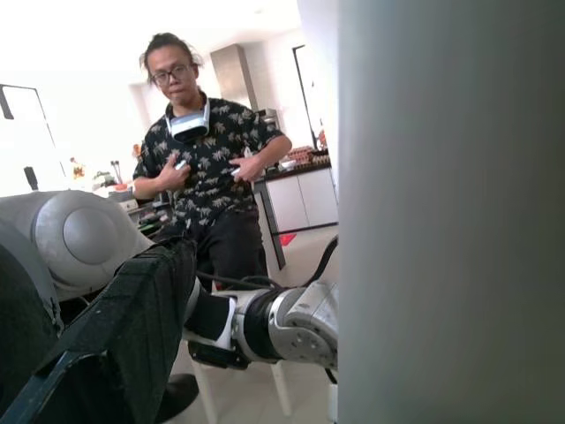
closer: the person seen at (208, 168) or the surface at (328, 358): The surface at (328, 358)
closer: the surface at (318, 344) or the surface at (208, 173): The surface at (318, 344)
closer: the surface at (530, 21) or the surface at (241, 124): The surface at (530, 21)
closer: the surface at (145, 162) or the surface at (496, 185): The surface at (496, 185)
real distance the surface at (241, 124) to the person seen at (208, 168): 8.7 in
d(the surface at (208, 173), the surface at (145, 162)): 11.2 in
